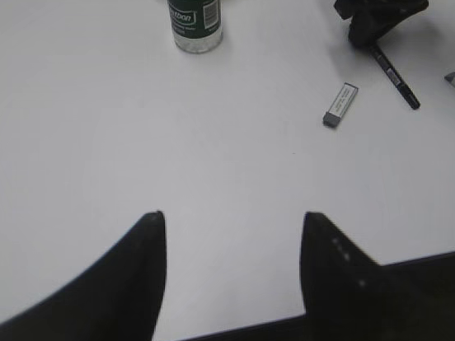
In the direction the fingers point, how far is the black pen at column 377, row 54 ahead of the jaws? Still 14.3 in.
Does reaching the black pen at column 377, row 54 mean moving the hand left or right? Right, as far as I can tell.
